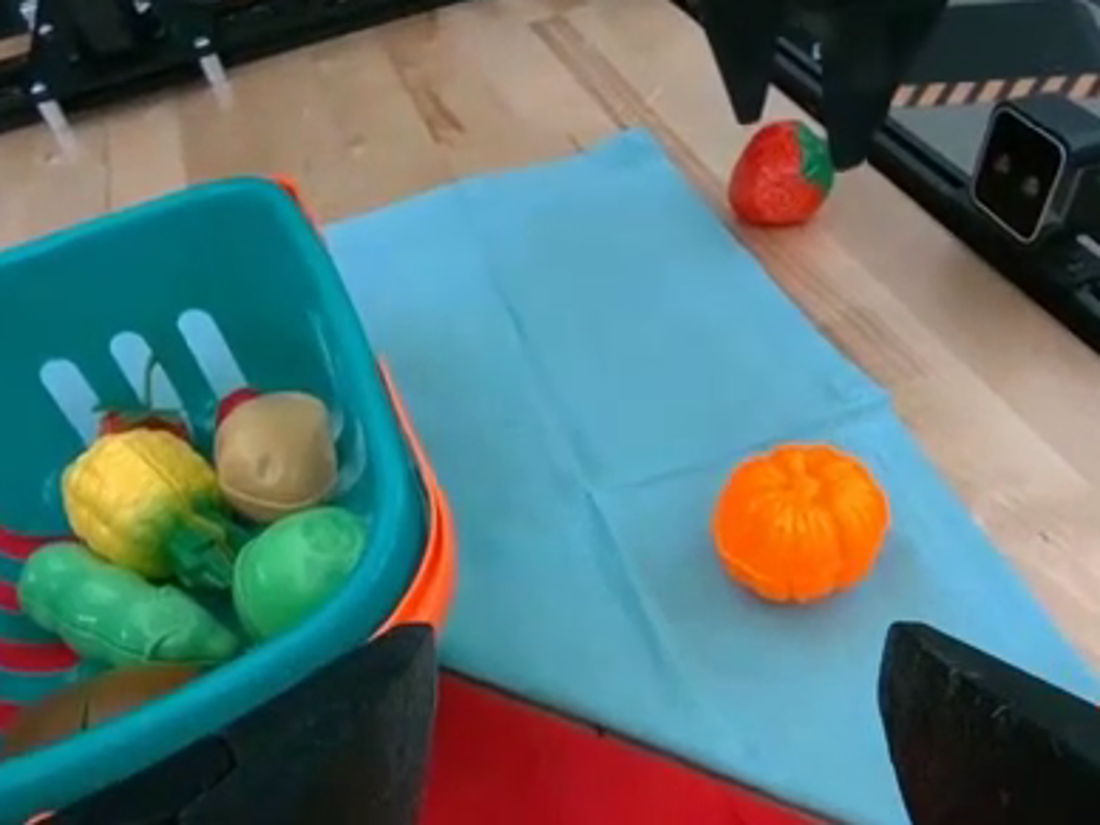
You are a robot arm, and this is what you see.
- is the produce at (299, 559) closer to the camera than the strawberry at (783, 174) or farther? one word please
- closer
- Which way along the image's horizontal axis does the strawberry at (783, 174) need to go to meet the produce? Reply with left or right.
- left
- In the camera view, which way is the basket at (171, 304) from the blue cloth at (602, 347): left or right?
- left
- Where is the basket at (171, 304) relative to the orange ribbed toy fruit at (803, 506) in the image, left or right?
- left
